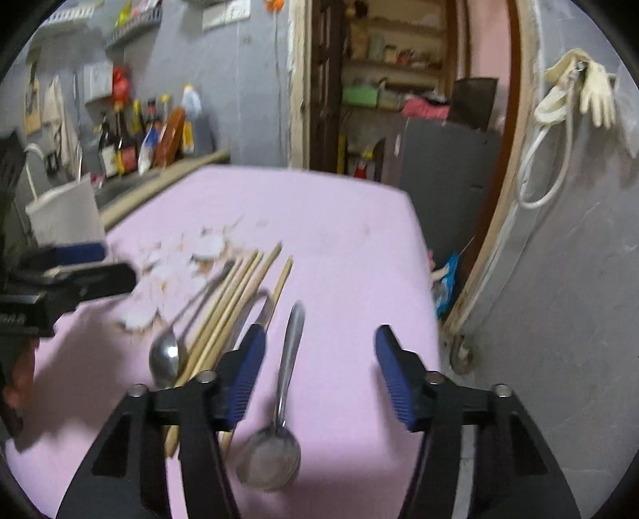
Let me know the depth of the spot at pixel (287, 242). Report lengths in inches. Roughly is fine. Approx. 11 inches
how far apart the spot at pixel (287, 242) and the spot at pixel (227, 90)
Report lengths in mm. Approx. 646 millimeters
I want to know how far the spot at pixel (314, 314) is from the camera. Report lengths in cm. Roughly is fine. Approx. 20 centimeters
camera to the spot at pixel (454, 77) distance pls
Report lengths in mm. Approx. 1135 millimeters
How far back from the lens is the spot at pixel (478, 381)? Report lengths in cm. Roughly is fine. Approx. 77 centimeters
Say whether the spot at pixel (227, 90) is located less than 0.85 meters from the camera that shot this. Yes
